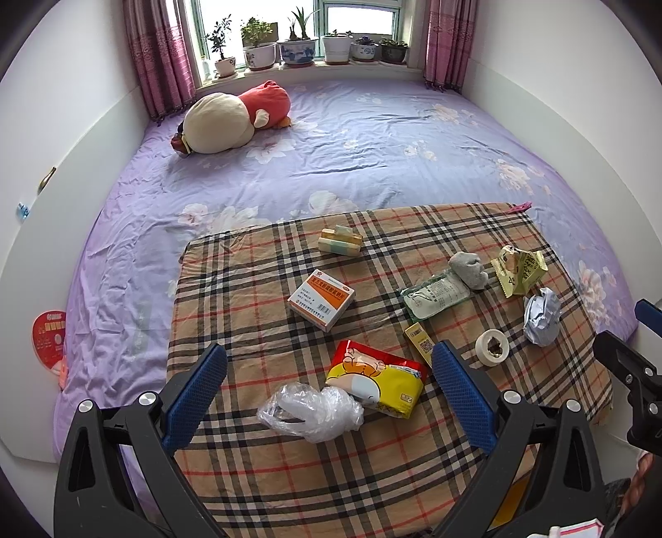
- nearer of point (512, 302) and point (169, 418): Point (169, 418)
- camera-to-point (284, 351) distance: 0.238 m
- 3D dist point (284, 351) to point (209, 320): 0.095 m
